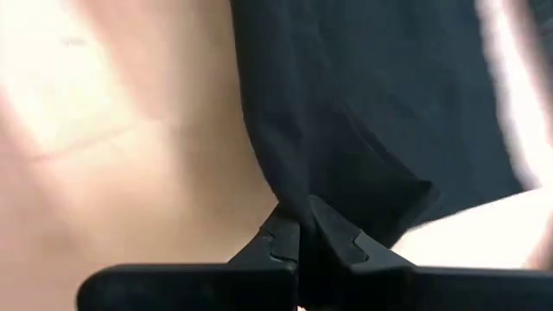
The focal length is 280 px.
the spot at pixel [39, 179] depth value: 11 centimeters
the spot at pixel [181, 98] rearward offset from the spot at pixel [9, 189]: 4 centimeters
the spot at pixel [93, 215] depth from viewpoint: 11 centimeters
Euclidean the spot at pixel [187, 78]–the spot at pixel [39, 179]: 8 centimeters
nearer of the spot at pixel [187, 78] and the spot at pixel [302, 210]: The spot at pixel [302, 210]
